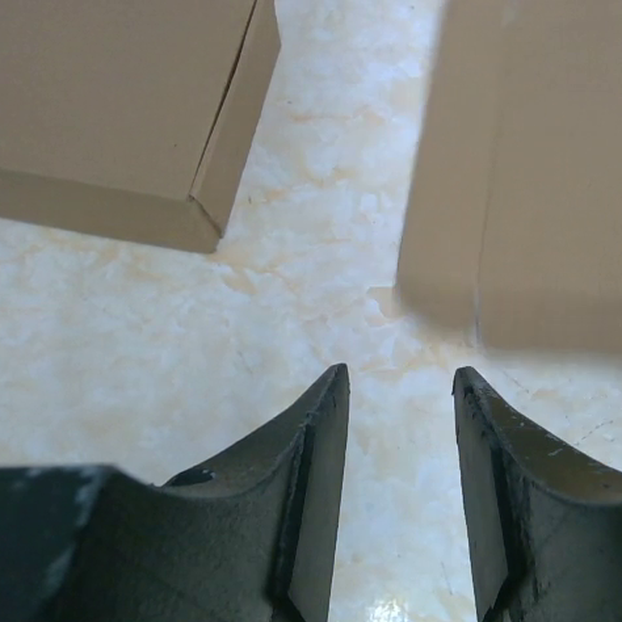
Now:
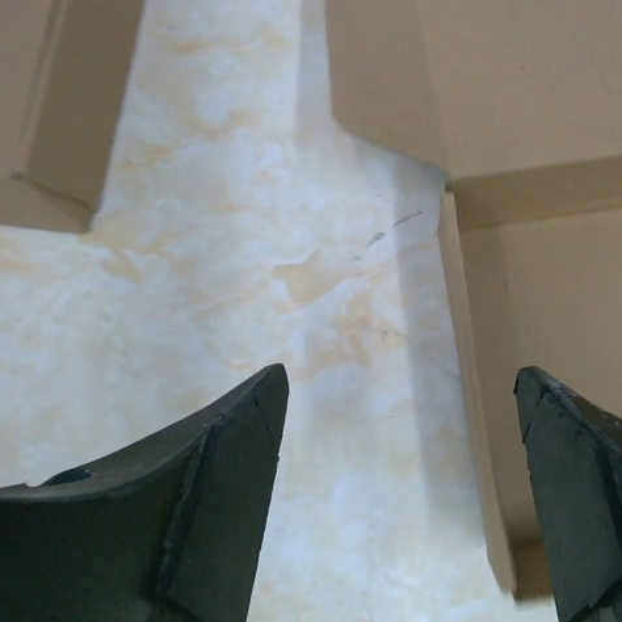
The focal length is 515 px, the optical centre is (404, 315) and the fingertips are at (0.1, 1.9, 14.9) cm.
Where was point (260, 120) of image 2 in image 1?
[359, 175]
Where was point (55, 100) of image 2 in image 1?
[220, 146]
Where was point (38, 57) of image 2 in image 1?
[214, 114]
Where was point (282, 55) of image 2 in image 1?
[378, 129]
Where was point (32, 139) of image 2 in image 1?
[204, 173]
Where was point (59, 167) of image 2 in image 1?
[212, 197]
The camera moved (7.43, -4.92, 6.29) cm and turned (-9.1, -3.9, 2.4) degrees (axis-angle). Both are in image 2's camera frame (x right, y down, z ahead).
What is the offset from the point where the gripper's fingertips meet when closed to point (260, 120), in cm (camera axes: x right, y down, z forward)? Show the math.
Same point in image 1: (359, 175)
Lens distortion: small
Corrected for the turn = (359, 175) rotated by (9.1, 3.9, -2.4) degrees = (385, 85)
Parallax in x = 385 - 260 = 125 px
Pixels from centre = 385 - 404 = -19 px
Depth = (focal length * move right - pixels from centre * move ahead) / parallax = (515 * 7.43 - (-19) * 6.29) / 125 = (3826.45 - (-119.51)) / 125 = 3945.96 / 125 = 31.6 cm
Right of the camera = (x - centre x) * depth / focal length = (260 - 404) * 31.6 / 515 = -8.8 cm
Down from the camera = (y - centre y) * depth / focal length = (120 - 315) * 31.6 / 515 = -12.0 cm
Offset = (right, down, depth) - fingertips = (-8.8, -12.0, 31.6) - (0.1, 1.9, 14.9) = (-8.9, -13.9, 16.7) cm
Would closing now pinch that exact spot? no
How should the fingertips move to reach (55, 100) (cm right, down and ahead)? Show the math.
Same point in image 1: (220, 146)
Lens distortion: small
Corrected for the turn = (220, 146) rotated by (9.1, 3.9, -2.4) degrees = (239, 63)
Parallax in x = 239 - 55 = 184 px
Pixels from centre = 239 - 404 = -165 px
Depth = (focal length * move right - pixels from centre * move ahead) / parallax = (515 * 7.43 - (-165) * 6.29) / 184 = (3826.45 - (-1037.85)) / 184 = 4864.3 / 184 = 26.4 cm
Right of the camera ~ -18.1 cm
Down from the camera ~ -11.3 cm
Offset = (right, down, depth) - fingertips = (-18.1, -11.3, 26.4) - (0.1, 1.9, 14.9) = (-18.2, -13.2, 11.5) cm
Would closing now pinch that exact spot? no
